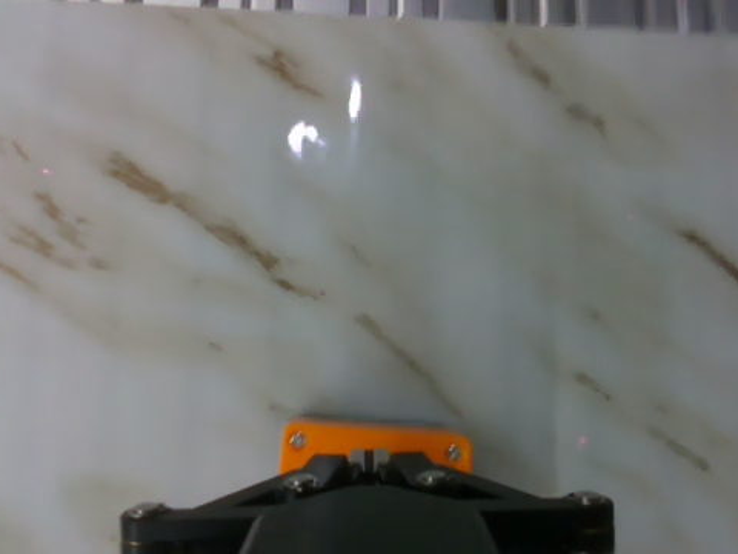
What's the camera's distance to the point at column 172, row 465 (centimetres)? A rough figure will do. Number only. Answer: 33
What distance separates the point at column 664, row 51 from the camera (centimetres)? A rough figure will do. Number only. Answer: 35
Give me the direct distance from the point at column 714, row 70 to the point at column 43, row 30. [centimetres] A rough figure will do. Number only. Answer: 34
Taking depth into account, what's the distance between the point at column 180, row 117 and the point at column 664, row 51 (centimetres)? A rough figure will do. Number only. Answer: 25
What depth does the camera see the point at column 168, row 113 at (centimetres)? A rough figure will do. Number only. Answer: 35
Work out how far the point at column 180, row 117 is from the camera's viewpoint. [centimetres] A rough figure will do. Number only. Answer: 35
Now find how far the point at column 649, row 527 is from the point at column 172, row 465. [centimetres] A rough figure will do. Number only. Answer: 23
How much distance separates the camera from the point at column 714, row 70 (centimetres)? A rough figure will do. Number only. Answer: 35
